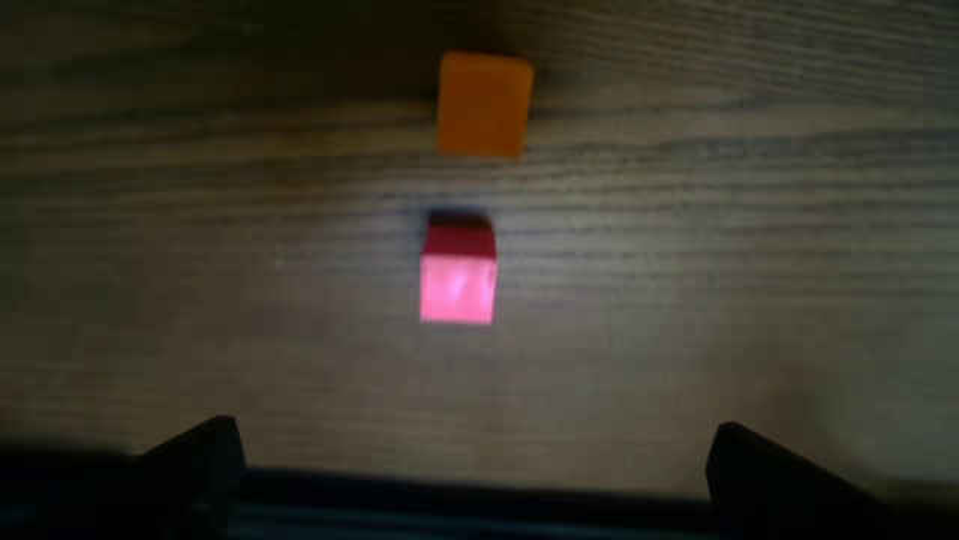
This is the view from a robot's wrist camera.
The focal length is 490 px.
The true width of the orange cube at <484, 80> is 2.4 centimetres.
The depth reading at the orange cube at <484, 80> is 13.1 centimetres.
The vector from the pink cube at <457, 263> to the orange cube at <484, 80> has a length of 5.6 centimetres.
